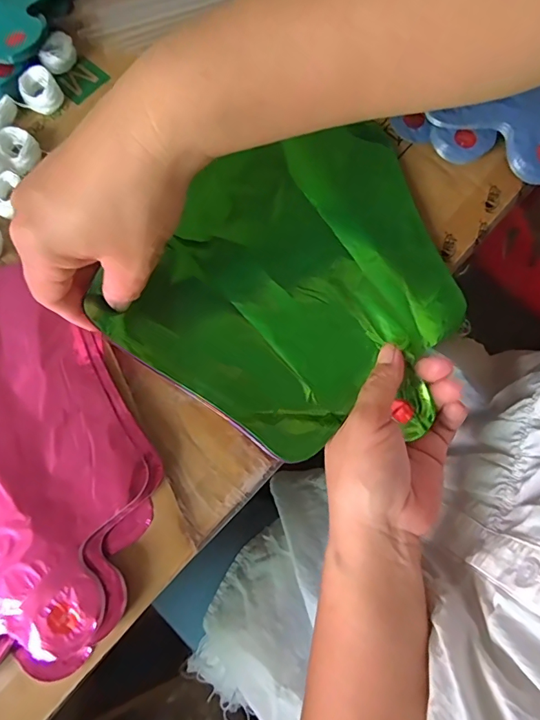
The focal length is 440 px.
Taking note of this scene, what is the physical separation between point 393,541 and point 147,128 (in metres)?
0.23

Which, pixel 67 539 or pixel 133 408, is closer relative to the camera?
pixel 67 539

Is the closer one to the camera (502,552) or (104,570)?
(502,552)

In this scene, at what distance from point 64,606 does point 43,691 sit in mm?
54

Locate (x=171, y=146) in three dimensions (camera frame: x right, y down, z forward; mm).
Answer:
(-40, -87, 181)

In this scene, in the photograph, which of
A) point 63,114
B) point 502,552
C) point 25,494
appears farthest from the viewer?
point 63,114

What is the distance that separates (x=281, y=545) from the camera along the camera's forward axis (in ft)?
1.45

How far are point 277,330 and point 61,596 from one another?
0.19 metres

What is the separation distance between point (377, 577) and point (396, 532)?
0.085 ft

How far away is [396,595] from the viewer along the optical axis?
239 mm

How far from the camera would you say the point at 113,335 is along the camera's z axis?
26.0 cm

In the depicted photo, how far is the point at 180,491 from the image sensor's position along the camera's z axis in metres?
0.27

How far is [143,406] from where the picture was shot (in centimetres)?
27.9

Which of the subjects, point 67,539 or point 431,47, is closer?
point 431,47

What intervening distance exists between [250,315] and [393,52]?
0.539 feet

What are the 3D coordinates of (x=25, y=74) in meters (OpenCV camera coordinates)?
(-0.175, -0.204, 0.317)

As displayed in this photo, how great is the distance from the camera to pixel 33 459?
0.838 ft

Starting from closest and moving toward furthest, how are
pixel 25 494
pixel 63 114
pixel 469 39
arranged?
pixel 469 39
pixel 25 494
pixel 63 114

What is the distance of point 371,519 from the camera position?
24.0 cm

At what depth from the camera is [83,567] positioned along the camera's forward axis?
0.24 meters

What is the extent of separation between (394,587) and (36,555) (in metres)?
0.19

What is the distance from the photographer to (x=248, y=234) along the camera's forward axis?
0.30m

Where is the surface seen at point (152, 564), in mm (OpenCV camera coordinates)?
(-68, 119, 258)
